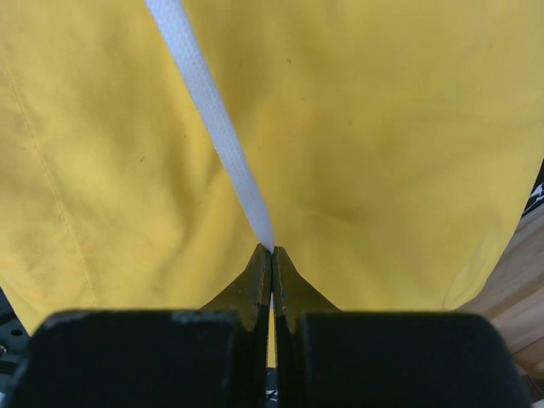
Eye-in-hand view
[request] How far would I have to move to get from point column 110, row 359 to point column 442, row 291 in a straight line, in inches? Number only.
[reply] 7.5
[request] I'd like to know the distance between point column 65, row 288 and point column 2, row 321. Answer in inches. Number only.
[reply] 3.5
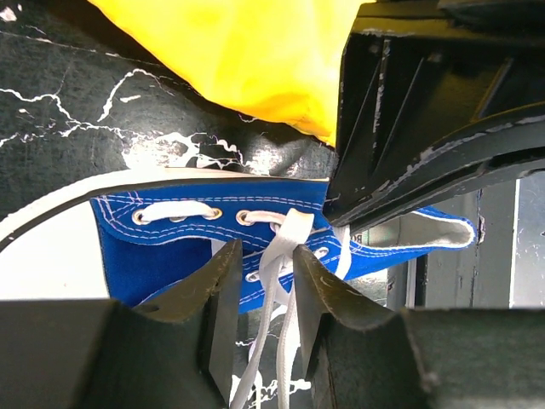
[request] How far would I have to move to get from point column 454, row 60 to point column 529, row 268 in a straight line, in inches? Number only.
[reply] 14.2
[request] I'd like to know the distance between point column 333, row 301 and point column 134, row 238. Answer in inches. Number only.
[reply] 4.0
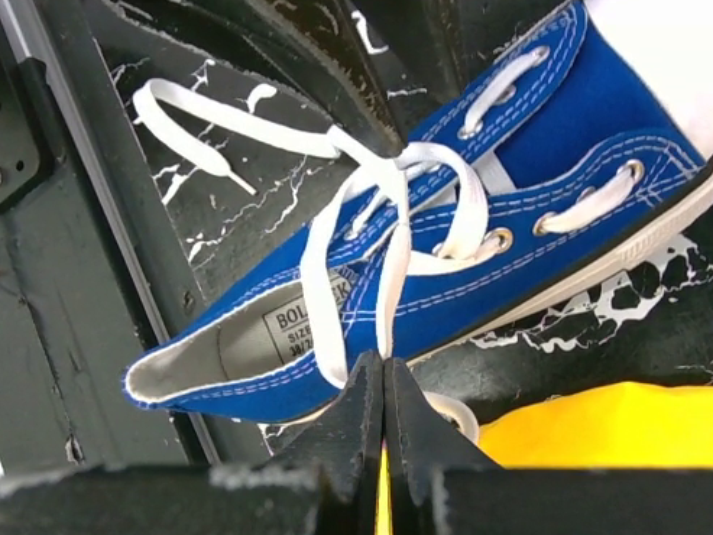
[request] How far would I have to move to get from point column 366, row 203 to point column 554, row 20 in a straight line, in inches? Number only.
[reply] 3.6
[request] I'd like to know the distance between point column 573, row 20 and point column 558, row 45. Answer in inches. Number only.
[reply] 0.4
